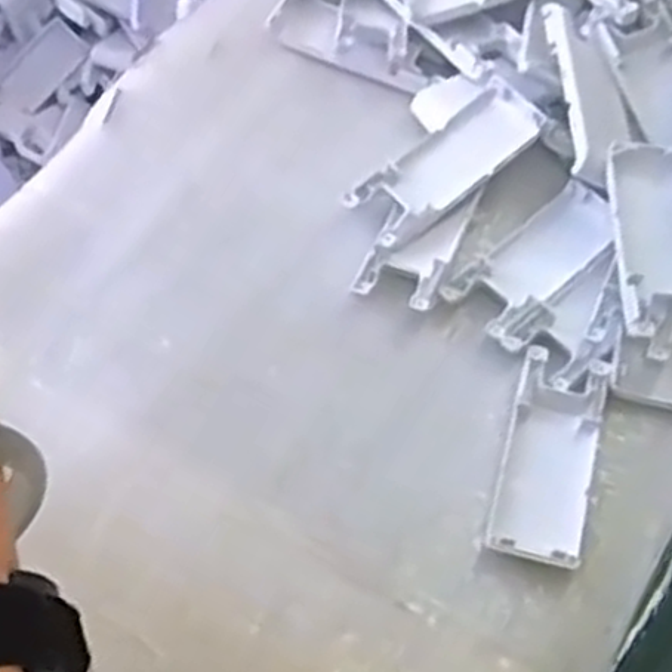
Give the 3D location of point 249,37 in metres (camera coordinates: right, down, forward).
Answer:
(-0.049, -0.168, 0.622)

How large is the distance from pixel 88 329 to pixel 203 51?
19.9 centimetres

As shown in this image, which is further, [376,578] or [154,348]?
[154,348]

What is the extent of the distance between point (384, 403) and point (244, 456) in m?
0.071

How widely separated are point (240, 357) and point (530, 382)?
13.5cm

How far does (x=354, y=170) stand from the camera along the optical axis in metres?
0.566

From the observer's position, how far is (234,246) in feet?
1.782

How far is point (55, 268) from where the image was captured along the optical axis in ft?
1.712

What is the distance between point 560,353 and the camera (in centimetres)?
51.4

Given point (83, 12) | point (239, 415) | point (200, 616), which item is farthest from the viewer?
point (83, 12)

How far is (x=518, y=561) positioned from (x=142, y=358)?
191 millimetres

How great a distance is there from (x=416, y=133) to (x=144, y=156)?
144 mm

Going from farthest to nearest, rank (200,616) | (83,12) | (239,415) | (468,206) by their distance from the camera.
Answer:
(83,12)
(468,206)
(239,415)
(200,616)

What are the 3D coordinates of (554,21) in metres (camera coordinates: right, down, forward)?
(0.114, -0.164, 0.582)

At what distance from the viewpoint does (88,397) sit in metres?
0.482

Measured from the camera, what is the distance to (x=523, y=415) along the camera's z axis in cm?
49.7

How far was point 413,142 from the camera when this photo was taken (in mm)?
577

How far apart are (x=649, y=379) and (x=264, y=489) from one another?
7.49 inches

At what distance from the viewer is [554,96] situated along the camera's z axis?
580 mm

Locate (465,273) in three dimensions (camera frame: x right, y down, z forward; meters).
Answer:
(0.063, -0.030, 0.530)

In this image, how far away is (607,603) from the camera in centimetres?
45.3

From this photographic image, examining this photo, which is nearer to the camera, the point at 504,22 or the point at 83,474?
the point at 83,474

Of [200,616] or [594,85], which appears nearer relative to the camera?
[200,616]
